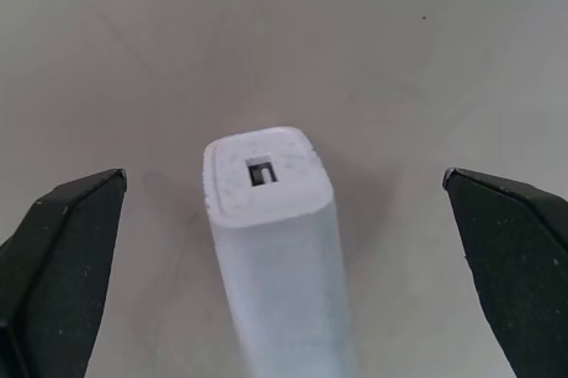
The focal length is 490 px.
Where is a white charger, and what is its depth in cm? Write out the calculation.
Position in the image: (267, 187)
Opposite edges: (223, 279), (340, 255)
Span in the image = √((340 - 223)² + (279 - 255)²) = 119 px
Real span ≈ 2.3 cm
Depth = focal length · real span / span in the image = 490 · 2.3 / 119 = 9.5 cm
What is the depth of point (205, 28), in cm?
10.6
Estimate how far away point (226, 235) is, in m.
0.088
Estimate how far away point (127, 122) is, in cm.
11.3
